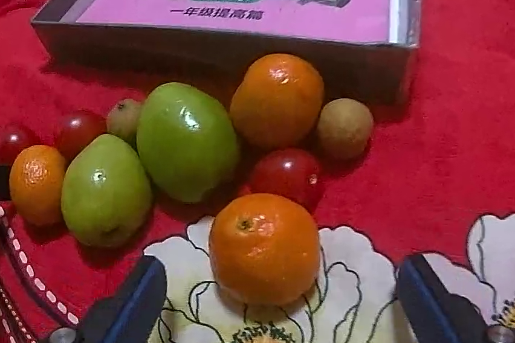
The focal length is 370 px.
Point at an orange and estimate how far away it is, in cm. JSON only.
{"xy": [265, 247], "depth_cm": 11.5}
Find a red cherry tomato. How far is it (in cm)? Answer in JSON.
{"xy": [289, 173], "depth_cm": 14.7}
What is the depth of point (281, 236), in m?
0.12
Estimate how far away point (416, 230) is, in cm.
13.6
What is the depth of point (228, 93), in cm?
17.9
